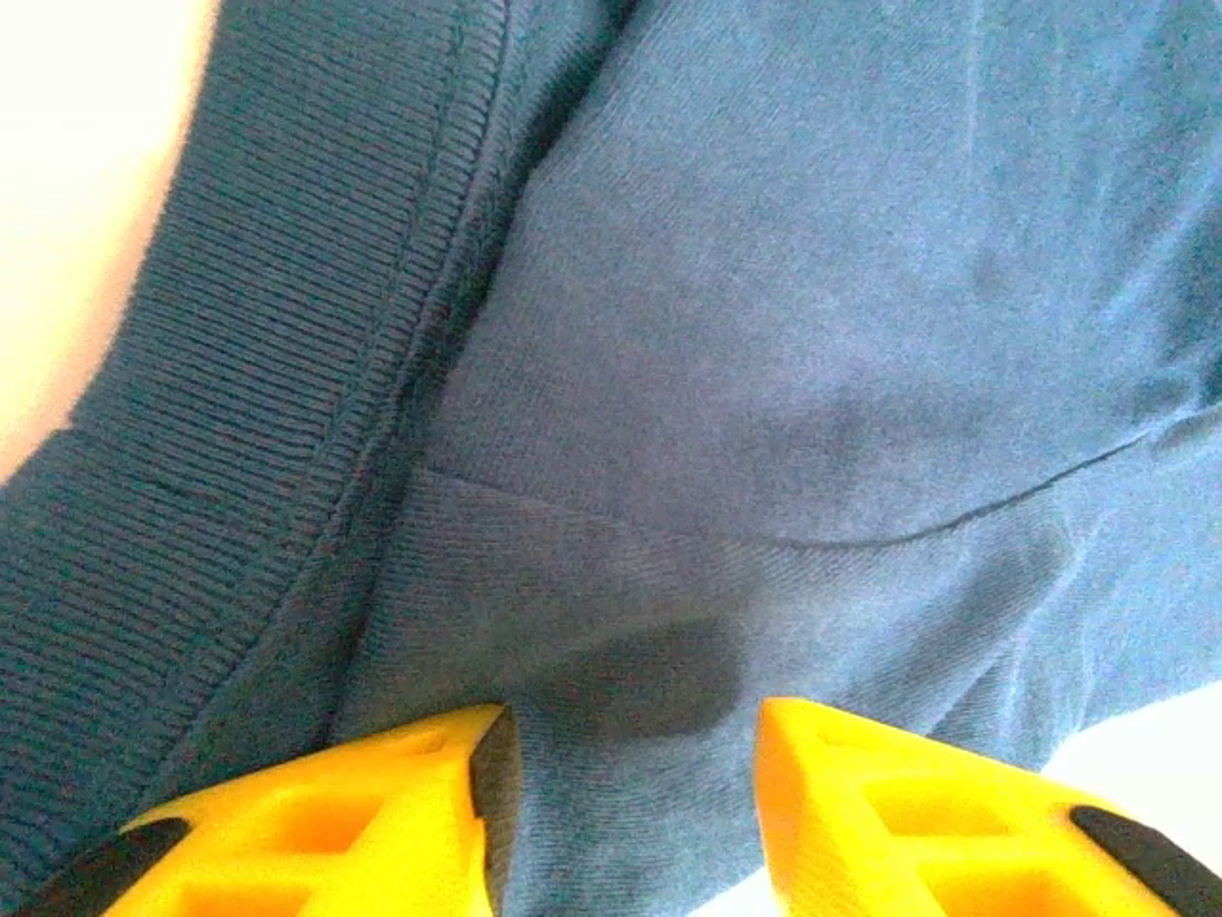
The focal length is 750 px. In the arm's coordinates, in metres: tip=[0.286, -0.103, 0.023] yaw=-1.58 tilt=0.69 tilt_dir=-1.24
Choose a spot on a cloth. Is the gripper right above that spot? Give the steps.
Cloth: pixel (821, 400)
Going straight down, the gripper lands at: (624, 737)
Error right in the picture: about 0.037 m
Error up in the picture: about 0.038 m
Picture right, in the arm's axes = (cos(yaw), sin(yaw)) = (cos(-1.58), sin(-1.58)) = (-0.009, -1.000)
Picture up, in the arm's axes = (-sin(yaw), cos(yaw)) = (1.000, -0.009)
Move = error right * picture right + error up * picture up = 0.037 * (-0.009, -1.000) + 0.038 * (1.000, -0.009) = (0.038, -0.037) m
New position = tip + move = (0.286, -0.103) + (0.038, -0.037) = (0.324, -0.140) m
Distance to move = sqrt(0.038^2 + (-0.037)^2) = 0.053 m
Lined up (within 0.02 m)? 0.053 >= 0.02, so no
